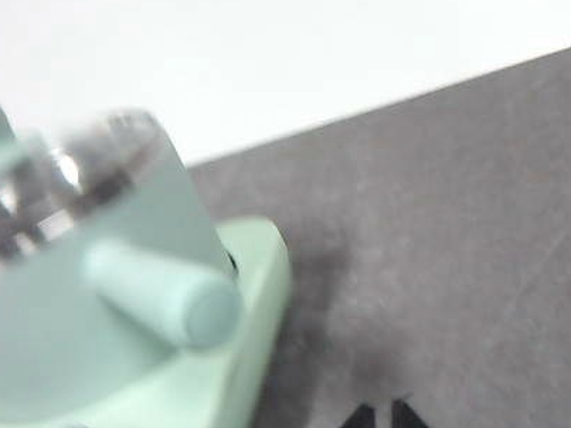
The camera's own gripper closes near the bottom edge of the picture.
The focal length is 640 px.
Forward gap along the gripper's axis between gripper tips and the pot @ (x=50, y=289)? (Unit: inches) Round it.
6 in.
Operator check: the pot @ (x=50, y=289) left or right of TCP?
Left.
